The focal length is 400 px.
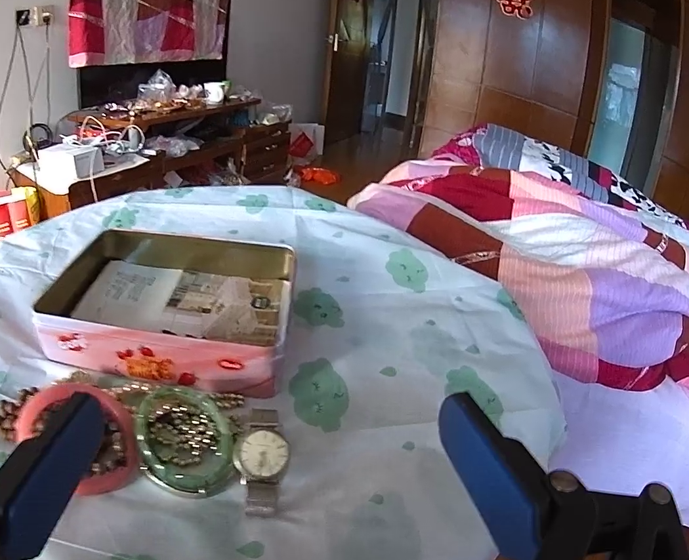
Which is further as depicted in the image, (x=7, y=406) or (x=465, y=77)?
(x=465, y=77)

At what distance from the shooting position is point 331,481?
0.218m

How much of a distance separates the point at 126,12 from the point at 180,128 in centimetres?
60.8

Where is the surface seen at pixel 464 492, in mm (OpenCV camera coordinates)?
(80, 129, 218)

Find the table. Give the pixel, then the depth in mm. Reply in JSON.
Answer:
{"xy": [411, 371], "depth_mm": 313}

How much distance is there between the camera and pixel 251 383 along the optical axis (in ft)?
0.863

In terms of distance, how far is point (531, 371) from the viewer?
0.328 metres

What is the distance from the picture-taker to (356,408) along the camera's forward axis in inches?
10.77

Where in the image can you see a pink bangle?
(50,402)

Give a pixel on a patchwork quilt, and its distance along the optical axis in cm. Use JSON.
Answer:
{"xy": [608, 279], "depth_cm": 56.6}

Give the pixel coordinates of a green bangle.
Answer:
(185,479)

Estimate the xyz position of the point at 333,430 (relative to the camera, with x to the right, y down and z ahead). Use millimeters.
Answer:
(-5, 99, 254)

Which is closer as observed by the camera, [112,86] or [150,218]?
[150,218]

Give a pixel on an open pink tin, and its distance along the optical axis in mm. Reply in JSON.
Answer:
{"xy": [162, 351], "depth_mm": 247}

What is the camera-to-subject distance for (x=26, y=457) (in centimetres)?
6.0

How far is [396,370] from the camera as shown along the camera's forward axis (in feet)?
1.022

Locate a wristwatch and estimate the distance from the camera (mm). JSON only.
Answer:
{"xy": [262, 453], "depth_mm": 211}

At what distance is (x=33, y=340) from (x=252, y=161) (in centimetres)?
184.7

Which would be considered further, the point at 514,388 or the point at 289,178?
the point at 289,178

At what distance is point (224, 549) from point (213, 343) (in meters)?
0.130

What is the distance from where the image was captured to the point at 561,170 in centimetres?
118.9

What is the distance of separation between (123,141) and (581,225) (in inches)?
56.89

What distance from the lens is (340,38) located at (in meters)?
2.962
